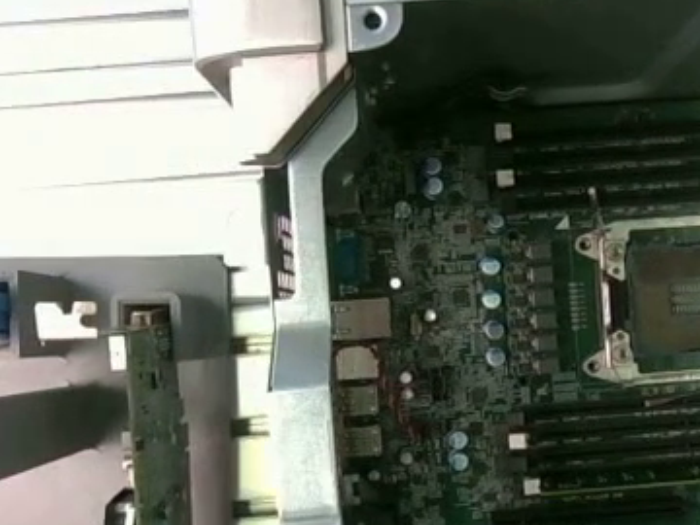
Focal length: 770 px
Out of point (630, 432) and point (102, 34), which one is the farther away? point (102, 34)
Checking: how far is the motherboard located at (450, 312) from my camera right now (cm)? 34.7
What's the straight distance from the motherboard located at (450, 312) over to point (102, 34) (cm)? 21.4
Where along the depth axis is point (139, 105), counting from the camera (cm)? 39.1
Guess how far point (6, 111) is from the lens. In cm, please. 39.9
